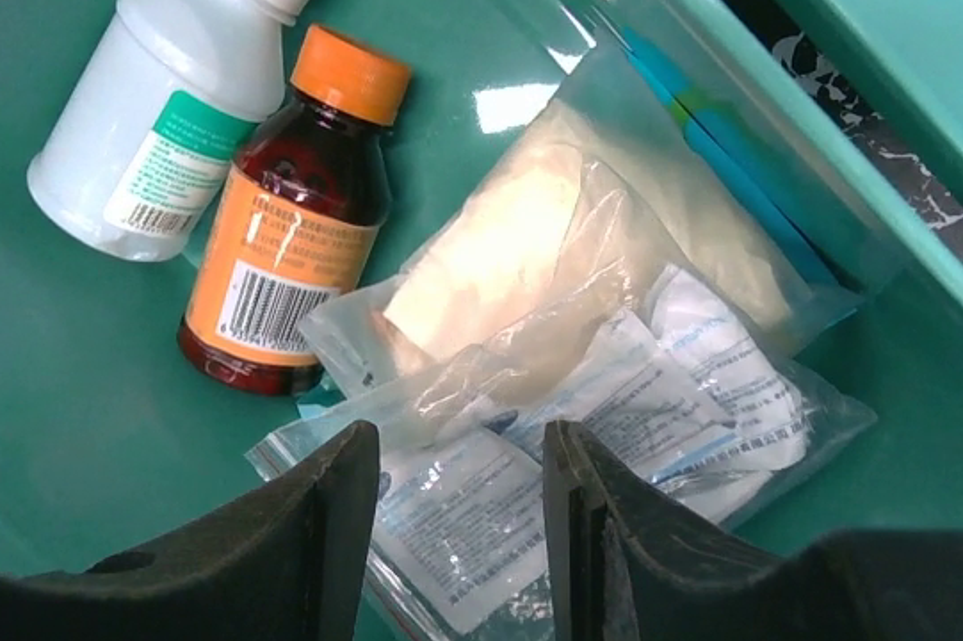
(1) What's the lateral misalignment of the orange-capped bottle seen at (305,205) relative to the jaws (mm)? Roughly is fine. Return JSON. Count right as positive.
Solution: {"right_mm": -40}
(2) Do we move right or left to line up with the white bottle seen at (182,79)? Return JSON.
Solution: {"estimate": "left"}
